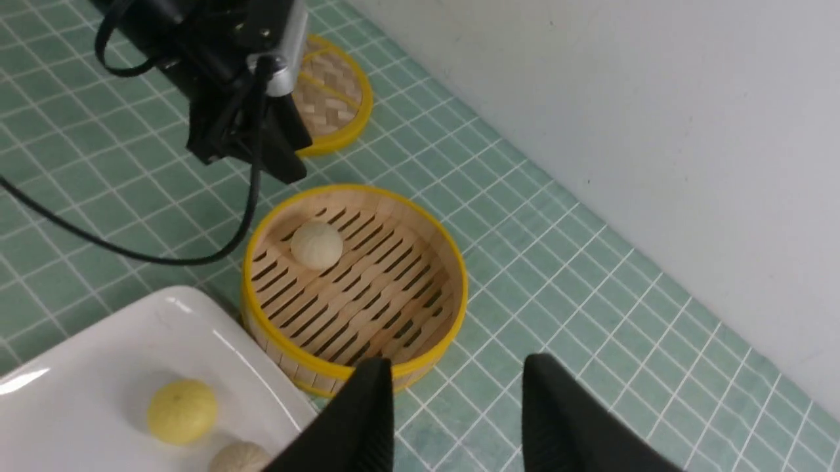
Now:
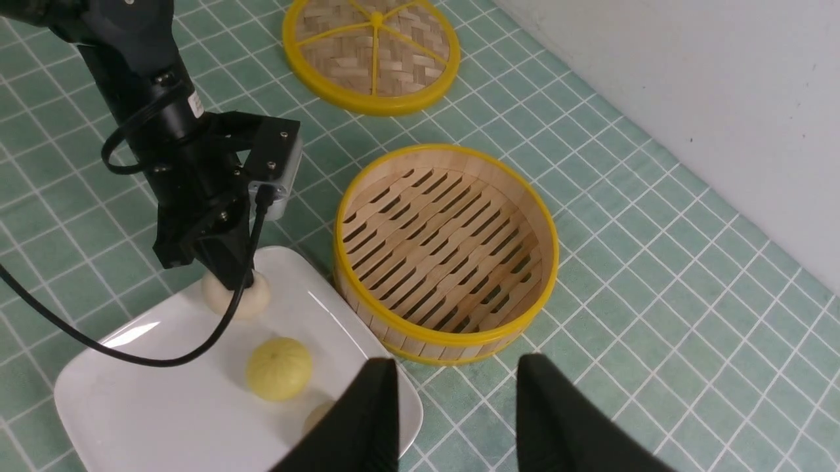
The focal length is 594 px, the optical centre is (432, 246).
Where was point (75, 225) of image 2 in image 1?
out of view
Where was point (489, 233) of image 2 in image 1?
[402, 269]
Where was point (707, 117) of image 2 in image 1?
[601, 160]
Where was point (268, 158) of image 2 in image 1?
moved
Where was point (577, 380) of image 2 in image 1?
[488, 410]
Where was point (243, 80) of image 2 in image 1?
[150, 119]
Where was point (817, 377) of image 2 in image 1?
[709, 399]
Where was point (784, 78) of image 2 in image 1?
[665, 124]
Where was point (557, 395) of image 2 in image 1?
on the gripper
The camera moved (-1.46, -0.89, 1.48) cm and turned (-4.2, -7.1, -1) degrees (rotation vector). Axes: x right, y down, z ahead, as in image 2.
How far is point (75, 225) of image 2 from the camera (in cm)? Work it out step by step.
In image 1: out of view, so can't triangulate
Depth by eye ≈ 57.7 cm
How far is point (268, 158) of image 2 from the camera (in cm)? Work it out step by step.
In image 1: it moved, so can't triangulate
Depth by eye ≈ 42.6 cm
